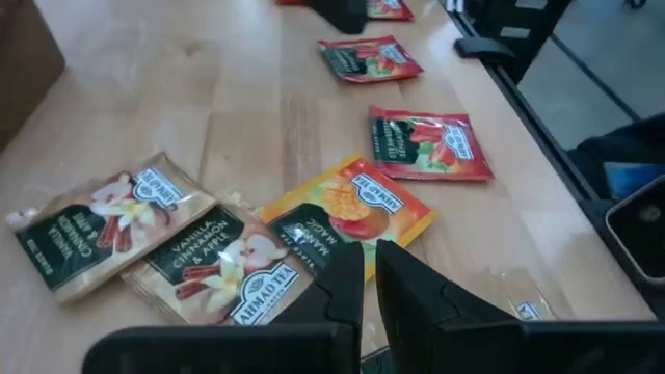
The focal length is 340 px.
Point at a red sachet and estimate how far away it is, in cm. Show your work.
Location: (426, 145)
Endpoints: (371, 141), (481, 149)
Size in pixels = sqrt((481 - 371)**2 + (149 - 141)**2) = 110 px
Real size ~ 7.4 cm
Distance = focal length * real size / size in pixels = 340 * 7.4 / 110 = 22.9 cm
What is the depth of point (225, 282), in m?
0.148
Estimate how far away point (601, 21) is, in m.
2.598
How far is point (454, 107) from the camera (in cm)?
26.0
